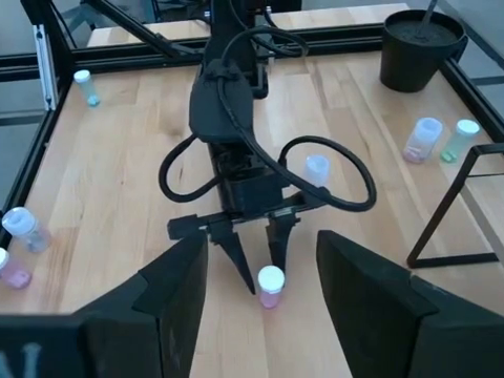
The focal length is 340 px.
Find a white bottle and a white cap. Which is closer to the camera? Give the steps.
White bottle: at (426, 131), depth ≈ 46.0 cm
White cap: at (270, 274), depth ≈ 34.3 cm
Compare the depths: 34.3 < 46.0
Answer: white cap
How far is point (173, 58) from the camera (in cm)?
68.4
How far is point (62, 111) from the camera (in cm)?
63.2
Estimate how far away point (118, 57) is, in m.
0.71
